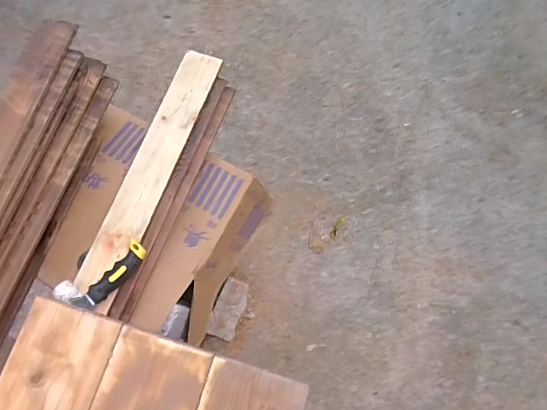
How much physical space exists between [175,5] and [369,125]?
91.3 cm

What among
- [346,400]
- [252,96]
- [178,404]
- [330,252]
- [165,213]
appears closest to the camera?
[178,404]

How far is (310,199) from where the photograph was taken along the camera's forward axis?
4.301 ft

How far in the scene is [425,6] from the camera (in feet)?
5.149

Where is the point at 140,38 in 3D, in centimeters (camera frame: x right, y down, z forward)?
(-49.8, -62.5, 154.8)

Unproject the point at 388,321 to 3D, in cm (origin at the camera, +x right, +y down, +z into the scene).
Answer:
(33.8, 34.3, 121.8)

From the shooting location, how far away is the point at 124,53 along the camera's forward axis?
5.208 feet

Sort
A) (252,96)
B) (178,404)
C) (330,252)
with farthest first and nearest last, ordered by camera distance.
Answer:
(252,96)
(330,252)
(178,404)

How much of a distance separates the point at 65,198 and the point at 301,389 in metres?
0.580

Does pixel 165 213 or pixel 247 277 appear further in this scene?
pixel 247 277

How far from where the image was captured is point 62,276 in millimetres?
775

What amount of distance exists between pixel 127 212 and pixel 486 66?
1396 millimetres

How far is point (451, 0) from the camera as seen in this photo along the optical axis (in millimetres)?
1623

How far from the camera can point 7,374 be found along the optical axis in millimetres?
513

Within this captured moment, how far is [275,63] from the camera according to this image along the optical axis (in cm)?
153.5

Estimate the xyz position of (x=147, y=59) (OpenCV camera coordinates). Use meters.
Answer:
(-0.471, -0.544, 1.544)

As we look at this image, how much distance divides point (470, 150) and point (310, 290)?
2.581 ft

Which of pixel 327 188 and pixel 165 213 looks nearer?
pixel 165 213

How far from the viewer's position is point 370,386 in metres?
1.137

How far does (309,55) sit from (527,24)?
820 millimetres

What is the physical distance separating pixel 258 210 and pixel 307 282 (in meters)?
0.372

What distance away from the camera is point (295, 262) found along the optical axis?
128.5cm
